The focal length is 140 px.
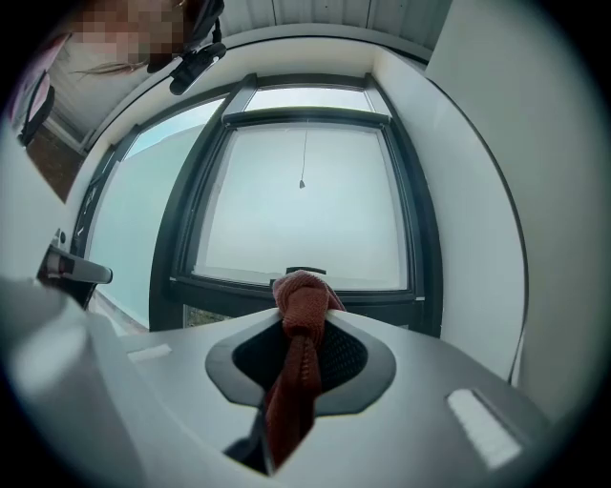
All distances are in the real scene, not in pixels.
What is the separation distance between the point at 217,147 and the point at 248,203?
1.127 feet

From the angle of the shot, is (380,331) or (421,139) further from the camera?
(421,139)

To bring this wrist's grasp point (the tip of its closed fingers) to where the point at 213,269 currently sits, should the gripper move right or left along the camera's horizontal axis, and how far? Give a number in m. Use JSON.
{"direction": "left", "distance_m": 0.337}

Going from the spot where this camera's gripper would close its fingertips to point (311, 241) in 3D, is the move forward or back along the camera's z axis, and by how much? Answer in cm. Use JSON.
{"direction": "forward", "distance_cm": 38.5}

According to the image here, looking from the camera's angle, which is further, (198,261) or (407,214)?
(198,261)

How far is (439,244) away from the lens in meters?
0.356

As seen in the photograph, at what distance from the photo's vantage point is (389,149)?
1.677 feet

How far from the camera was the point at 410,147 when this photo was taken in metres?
0.453

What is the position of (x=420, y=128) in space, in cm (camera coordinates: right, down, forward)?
(45.4, -44.0, 39.0)

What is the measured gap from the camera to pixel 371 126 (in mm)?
542

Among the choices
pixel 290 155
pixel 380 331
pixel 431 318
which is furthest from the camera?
pixel 290 155

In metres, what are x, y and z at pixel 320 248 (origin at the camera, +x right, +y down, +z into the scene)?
(0.051, 0.030, 0.485)

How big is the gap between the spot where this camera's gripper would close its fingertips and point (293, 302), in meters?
0.025

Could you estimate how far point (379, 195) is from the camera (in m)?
0.527

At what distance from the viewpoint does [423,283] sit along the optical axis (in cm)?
35.7

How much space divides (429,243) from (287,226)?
47.3cm

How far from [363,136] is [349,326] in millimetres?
829

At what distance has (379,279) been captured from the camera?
453 millimetres

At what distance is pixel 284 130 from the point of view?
0.631 metres

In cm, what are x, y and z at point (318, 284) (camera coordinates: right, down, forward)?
(0.9, 3.0, 9.4)

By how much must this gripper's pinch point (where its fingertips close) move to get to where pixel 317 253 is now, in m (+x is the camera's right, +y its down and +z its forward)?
(0.047, -0.007, 0.375)

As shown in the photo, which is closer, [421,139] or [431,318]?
[431,318]

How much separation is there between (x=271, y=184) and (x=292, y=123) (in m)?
0.338

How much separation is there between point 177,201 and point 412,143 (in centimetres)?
96.9

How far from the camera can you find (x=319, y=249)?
0.484 meters

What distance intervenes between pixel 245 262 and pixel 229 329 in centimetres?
45.7

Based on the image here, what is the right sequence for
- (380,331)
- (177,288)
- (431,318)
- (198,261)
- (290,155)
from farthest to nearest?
(290,155), (198,261), (177,288), (431,318), (380,331)
